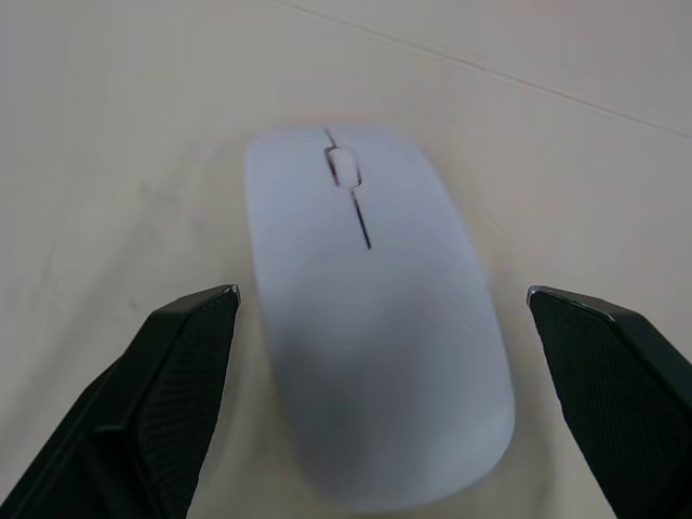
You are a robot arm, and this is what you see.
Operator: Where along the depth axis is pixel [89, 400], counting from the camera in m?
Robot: Maybe 0.060 m.
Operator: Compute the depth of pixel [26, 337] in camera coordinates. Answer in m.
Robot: Looks like 0.103 m.
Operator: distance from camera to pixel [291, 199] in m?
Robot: Its depth is about 0.110 m.
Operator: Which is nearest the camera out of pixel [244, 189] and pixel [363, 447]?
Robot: Pixel [363, 447] is closer.
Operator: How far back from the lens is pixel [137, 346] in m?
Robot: I'd estimate 0.068 m.
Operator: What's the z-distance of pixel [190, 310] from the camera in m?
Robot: Looks like 0.080 m.
